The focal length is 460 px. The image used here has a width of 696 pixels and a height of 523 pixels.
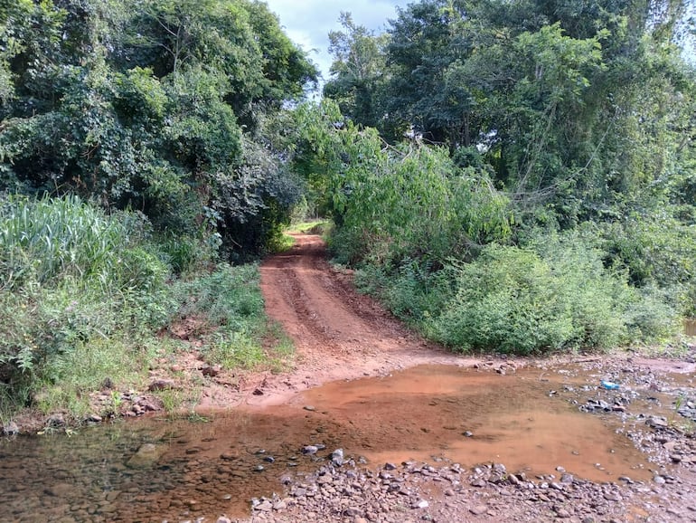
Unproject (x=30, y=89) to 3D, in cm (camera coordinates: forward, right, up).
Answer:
(961, -658, 357)

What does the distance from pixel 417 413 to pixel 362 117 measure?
15643 mm

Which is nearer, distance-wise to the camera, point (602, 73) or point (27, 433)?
point (27, 433)

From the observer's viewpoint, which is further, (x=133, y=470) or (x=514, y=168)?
(x=514, y=168)

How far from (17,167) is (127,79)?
2.81 m

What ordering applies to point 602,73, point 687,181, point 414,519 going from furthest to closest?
point 687,181 → point 602,73 → point 414,519

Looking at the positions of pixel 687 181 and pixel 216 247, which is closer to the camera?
pixel 216 247

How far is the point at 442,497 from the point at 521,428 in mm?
1911

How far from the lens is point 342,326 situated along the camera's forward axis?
9.98m

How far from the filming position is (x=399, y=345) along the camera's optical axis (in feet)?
30.5

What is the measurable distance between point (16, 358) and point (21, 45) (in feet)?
22.1

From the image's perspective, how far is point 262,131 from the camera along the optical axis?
16.0m

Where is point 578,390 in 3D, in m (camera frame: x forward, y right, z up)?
(6.71, 3.33, -1.86)

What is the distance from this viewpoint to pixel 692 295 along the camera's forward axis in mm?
13008

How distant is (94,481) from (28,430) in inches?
65.9

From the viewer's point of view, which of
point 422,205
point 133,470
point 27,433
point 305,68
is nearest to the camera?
point 133,470

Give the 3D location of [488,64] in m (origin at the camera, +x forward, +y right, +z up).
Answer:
(14.17, 4.29, 6.01)

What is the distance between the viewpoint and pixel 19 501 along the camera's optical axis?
3834 millimetres

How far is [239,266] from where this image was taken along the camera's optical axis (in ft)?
49.9

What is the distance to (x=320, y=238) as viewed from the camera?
28516mm

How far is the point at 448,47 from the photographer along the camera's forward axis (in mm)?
16156

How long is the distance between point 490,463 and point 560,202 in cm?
991

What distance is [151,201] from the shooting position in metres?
11.3
